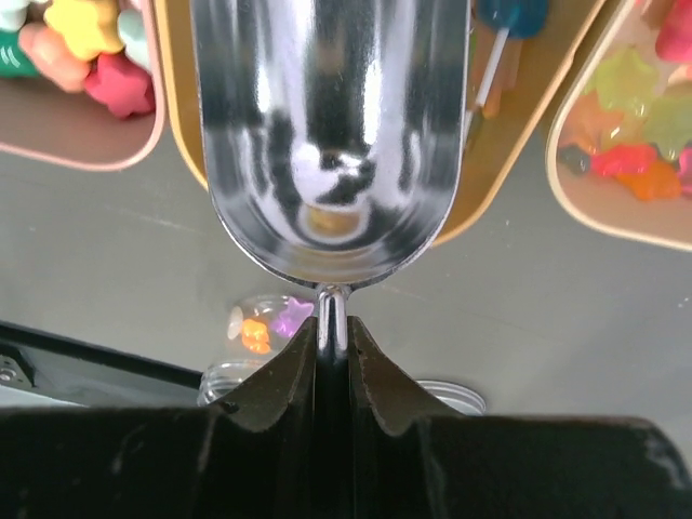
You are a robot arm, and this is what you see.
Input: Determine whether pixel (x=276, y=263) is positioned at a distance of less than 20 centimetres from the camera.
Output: yep
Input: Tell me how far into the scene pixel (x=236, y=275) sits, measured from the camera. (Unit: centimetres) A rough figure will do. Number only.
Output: 26
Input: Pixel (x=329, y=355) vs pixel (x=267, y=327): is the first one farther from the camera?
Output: nope
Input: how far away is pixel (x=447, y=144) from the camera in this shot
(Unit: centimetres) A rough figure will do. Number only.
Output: 11
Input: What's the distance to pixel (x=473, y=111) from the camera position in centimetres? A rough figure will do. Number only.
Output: 14
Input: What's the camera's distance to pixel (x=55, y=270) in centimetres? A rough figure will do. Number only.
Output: 28
